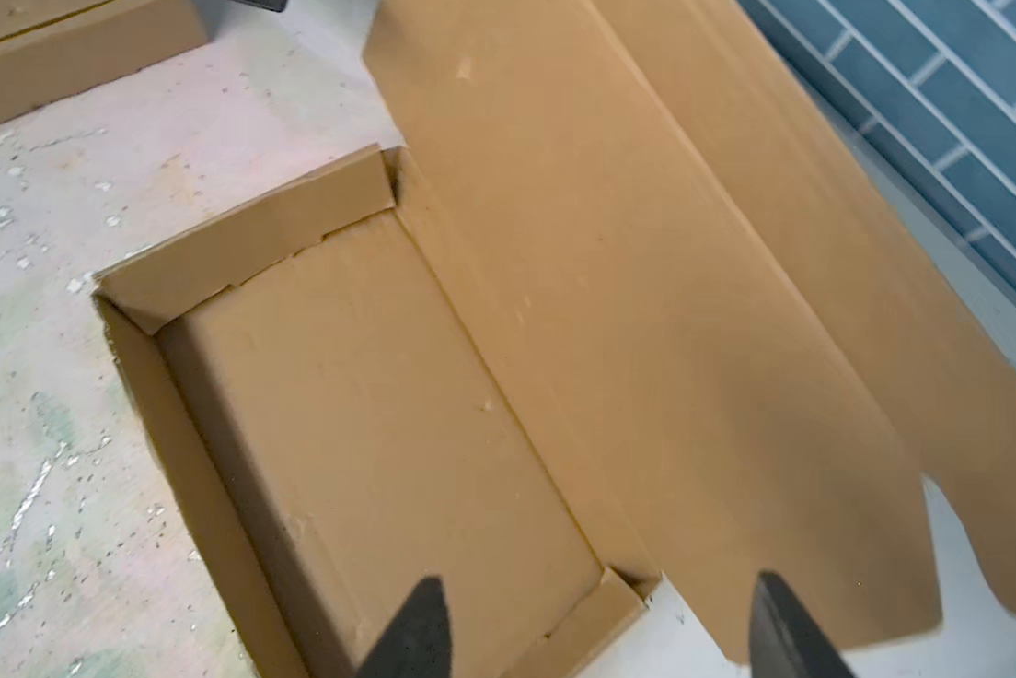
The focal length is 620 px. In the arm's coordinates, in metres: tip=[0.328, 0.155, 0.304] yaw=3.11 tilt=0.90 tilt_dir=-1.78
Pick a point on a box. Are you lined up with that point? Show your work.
Box: at (583, 351)
Spot straight below the gripper: (470, 562)
Gap right in the picture ≈ 0.045 m
Gap up in the picture ≈ 0.092 m
Picture right, in the arm's axes = (cos(yaw), sin(yaw)) = (cos(3.11), sin(3.11)) = (-1.000, 0.032)
Picture up, in the arm's axes = (-sin(yaw), cos(yaw)) = (-0.032, -1.000)
Move = gap right × picture right + gap up × picture up = 0.045 × (-1.000, 0.032) + 0.092 × (-0.032, -1.000) = (-0.048, -0.091) m
Goal = tip + move = (0.328, 0.155) + (-0.048, -0.091) = (0.280, 0.064) m
Length of the move = √((-0.048)² + (-0.091)²) = 0.103 m
Lined up (within 0.02 m)? 0.103 ≥ 0.02, so no
